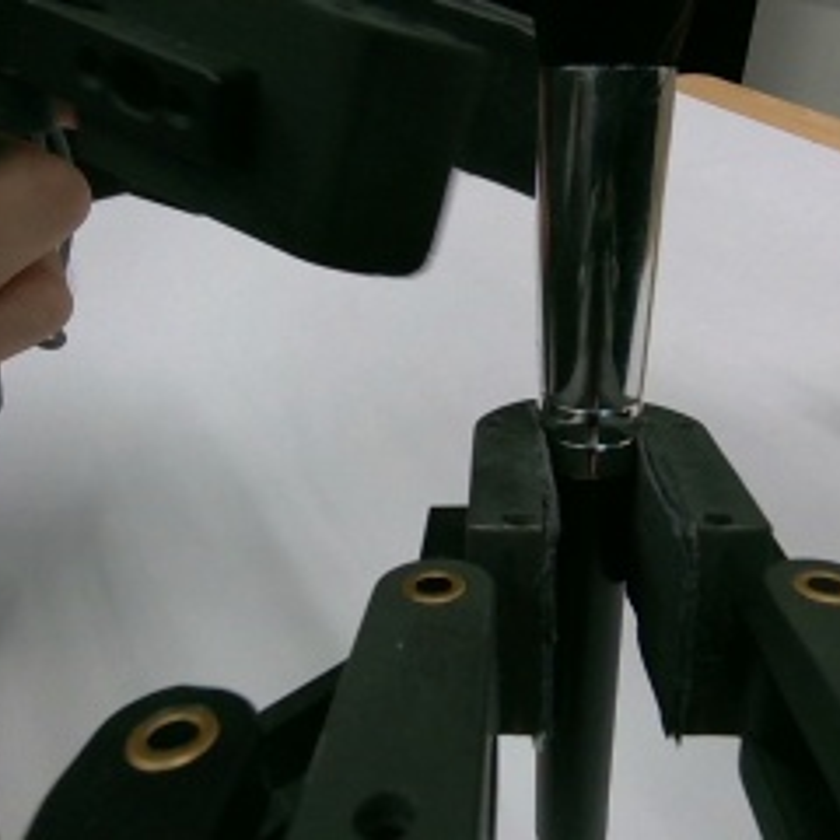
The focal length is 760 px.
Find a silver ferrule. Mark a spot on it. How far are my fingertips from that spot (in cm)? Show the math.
Where the fingertips would meet: at (576, 463), depth ≈ 11.2 cm
Silver ferrule: at (603, 103), depth ≈ 7.8 cm
Ahead = object depth - fingertip depth = 7.8 - 11.2 = -3.4 cm
Right of the fingertips ≈ 0.0 cm
Down from the fingertips ≈ -3.9 cm
Straight-line distance = √(ahead² + right² + down²) = √((-3.4)² + 0.0² + (-3.9)²) = 5.2 cm
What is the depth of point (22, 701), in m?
0.210
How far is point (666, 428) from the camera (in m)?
0.100
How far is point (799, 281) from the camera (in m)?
0.363
